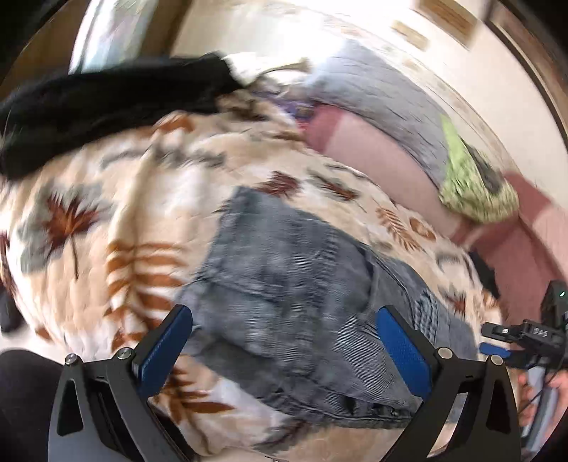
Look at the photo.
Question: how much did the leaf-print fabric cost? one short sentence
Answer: i can't tell its price from a photo.

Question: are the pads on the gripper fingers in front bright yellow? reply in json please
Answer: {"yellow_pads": false, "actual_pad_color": "blue"}

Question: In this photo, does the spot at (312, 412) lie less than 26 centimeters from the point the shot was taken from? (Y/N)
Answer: Y.

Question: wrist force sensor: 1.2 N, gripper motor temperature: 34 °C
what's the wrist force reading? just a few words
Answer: it reads 1.2 N

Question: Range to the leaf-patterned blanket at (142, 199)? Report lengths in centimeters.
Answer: 19.5 centimeters, roughly.

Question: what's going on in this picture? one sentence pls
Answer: a black gripper is reaching toward some crumpled grey-blue denim on a leaf-print cloth, with cushions and other fabrics behind it and another gripper off to the right.

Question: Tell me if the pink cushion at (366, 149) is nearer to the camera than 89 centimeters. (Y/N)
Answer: Y.

